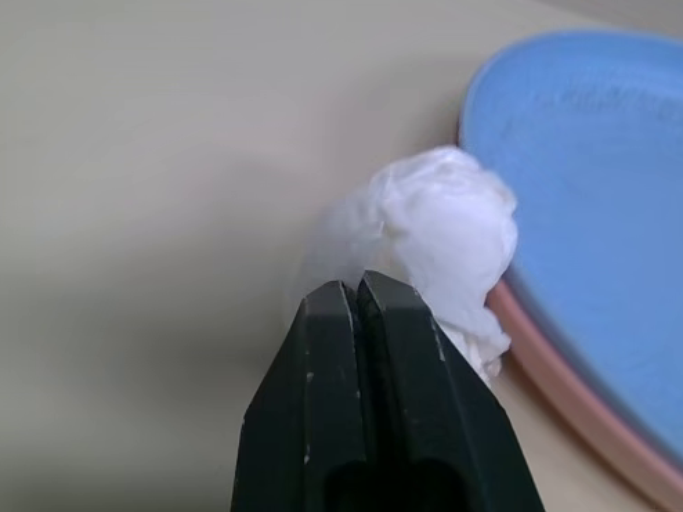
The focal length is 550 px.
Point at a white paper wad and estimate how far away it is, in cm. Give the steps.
Location: (441, 244)
Edges: (327, 212), (501, 276)
Size in pixels = √((501 − 327)² + (276 − 212)²) = 185 px
Real size ≈ 3.8 cm
Distance from the camera = focal length × real size / size in pixels = 550 × 3.8 / 185 = 11.3 cm
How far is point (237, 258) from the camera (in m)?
0.15
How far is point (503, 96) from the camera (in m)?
0.19
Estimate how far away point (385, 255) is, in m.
0.11
